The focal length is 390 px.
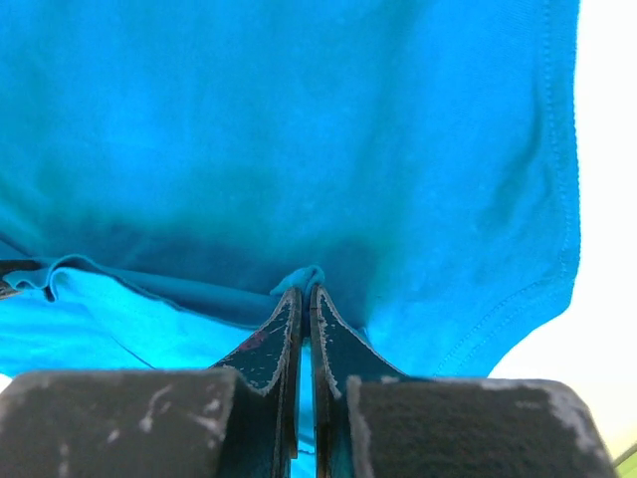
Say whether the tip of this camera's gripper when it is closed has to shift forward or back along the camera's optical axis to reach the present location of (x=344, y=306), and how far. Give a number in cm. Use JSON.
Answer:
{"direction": "forward", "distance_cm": 3.3}

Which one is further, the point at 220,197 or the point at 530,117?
the point at 220,197

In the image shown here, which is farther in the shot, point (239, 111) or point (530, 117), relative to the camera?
point (239, 111)

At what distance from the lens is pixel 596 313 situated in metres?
0.16

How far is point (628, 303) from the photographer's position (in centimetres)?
15.4

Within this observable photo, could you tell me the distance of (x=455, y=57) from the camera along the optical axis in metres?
0.13

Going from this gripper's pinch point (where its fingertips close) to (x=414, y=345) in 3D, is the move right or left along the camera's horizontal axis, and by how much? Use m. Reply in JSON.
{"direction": "right", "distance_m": 0.050}

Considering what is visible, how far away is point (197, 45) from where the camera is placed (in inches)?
5.68

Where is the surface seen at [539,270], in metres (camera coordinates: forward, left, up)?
(0.154, -0.088, -0.011)

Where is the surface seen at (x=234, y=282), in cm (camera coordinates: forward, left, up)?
(18.9, 4.1, -1.9)

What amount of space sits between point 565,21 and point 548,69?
13 mm

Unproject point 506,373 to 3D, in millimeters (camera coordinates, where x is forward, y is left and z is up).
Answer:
(181, -88, -62)

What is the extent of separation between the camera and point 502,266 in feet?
0.52

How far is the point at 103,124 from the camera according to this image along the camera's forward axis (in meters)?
0.17

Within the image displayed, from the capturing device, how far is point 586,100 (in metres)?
0.13

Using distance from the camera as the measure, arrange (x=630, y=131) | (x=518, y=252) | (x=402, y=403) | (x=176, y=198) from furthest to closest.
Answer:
(x=176, y=198) → (x=518, y=252) → (x=630, y=131) → (x=402, y=403)

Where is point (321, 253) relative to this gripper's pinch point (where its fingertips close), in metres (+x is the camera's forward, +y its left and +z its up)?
(0.024, -0.005, 0.015)

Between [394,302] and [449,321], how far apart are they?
0.03 m

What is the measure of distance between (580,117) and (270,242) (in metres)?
0.13

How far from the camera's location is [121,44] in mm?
150

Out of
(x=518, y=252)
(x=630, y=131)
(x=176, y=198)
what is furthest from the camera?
(x=176, y=198)

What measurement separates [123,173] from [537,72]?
0.556 feet

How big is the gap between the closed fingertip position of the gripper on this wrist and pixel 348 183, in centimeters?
4.7

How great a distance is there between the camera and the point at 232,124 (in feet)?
0.51

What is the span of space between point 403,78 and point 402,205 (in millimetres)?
47

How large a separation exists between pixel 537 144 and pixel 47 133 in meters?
0.20

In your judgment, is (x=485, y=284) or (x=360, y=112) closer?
(x=360, y=112)
